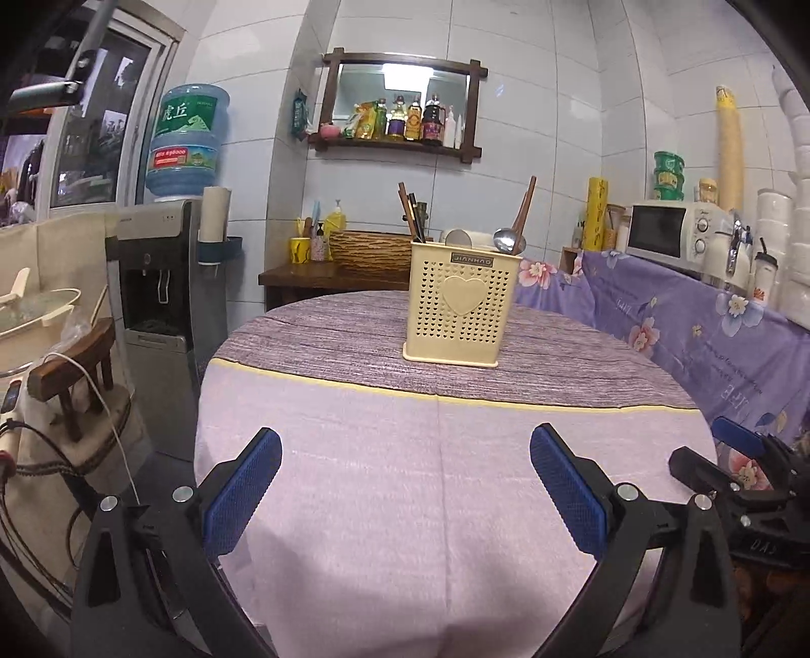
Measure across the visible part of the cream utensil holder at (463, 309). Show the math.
Real span ≈ 13.0 cm
Edges: (409, 300), (509, 309)
Apparent span = √((509 − 409)² + (309 − 300)²) = 100 px
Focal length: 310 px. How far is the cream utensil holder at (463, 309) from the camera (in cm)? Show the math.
Depth = focal length × real span / apparent span = 310 × 13.0 / 100 = 40.3 cm
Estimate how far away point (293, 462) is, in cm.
21.4
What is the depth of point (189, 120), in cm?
58.5
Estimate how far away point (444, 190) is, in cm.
128.7
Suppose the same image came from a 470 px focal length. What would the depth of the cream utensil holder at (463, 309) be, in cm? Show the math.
Depth = focal length × real span / apparent span = 470 × 13.0 / 100 = 61.1 cm
